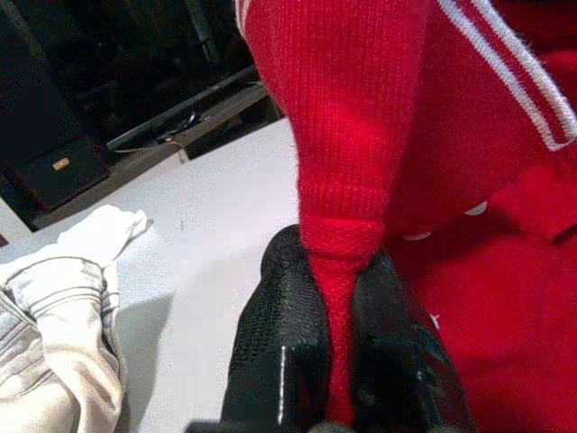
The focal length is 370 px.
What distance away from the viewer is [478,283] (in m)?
0.133

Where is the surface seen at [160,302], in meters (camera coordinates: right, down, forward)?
(-0.132, 0.088, 0.373)

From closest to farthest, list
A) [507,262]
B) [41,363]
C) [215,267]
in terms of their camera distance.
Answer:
[507,262] < [41,363] < [215,267]

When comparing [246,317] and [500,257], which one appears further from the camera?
[500,257]

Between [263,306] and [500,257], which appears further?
[500,257]

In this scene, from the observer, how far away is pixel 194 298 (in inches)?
14.11

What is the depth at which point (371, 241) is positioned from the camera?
6.4 cm

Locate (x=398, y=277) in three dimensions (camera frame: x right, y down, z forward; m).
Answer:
(0.022, 0.012, 0.072)

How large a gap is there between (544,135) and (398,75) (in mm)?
57

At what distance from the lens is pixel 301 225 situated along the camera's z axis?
67mm

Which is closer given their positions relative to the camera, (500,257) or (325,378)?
(325,378)

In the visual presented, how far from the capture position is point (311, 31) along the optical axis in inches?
2.38

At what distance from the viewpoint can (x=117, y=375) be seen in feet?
0.812

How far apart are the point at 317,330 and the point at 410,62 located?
0.158 ft

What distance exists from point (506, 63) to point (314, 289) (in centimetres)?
7.0

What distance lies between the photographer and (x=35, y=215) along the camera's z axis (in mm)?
1145

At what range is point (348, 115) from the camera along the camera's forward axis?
6.2cm

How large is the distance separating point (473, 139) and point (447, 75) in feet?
0.065

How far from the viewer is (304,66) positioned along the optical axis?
0.204 ft

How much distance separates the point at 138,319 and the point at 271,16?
0.355 m

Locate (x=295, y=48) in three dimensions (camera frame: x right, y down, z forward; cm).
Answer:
(0.1, -2.9, 6.2)

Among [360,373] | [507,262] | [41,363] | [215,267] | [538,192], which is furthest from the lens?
[215,267]
